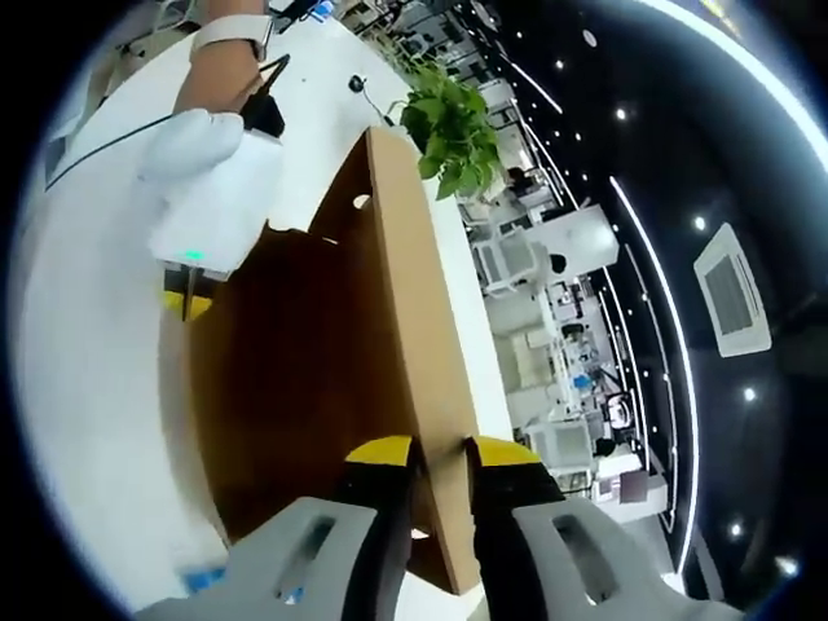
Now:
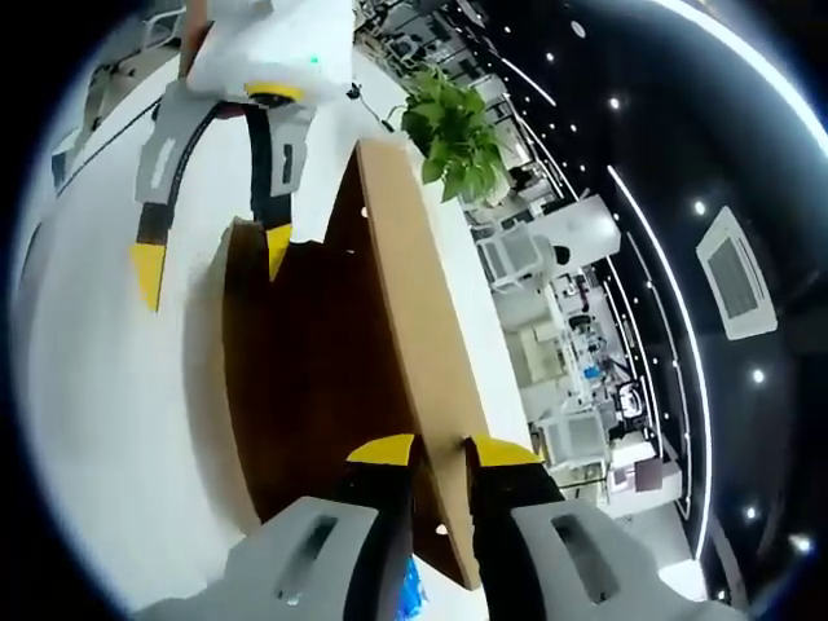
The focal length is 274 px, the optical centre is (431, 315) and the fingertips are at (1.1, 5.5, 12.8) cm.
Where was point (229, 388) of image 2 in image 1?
[204, 381]
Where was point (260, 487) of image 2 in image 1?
[234, 486]
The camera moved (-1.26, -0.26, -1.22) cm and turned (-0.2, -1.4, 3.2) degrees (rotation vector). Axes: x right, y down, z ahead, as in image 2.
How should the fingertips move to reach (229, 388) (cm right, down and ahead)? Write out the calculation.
Same point in image 1: (204, 381)
Lens distortion: too large to triangulate
Depth by eye ≈ 20.5 cm
Right of the camera ≈ -19.7 cm
Down from the camera ≈ 7.1 cm
Offset = (right, down, depth) − fingertips = (-19.7, 7.1, 20.5) − (1.1, 5.5, 12.8) = (-20.8, 1.6, 7.7) cm
Would closing now pinch that exact spot? no
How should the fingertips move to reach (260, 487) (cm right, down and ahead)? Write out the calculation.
Same point in image 1: (234, 486)
Lens distortion: too large to triangulate
Depth by eye ≈ 18.8 cm
Right of the camera ≈ -16.8 cm
Down from the camera ≈ 16.8 cm
Offset = (right, down, depth) − fingertips = (-16.8, 16.8, 18.8) − (1.1, 5.5, 12.8) = (-17.9, 11.3, 6.0) cm
Would closing now pinch that exact spot? no
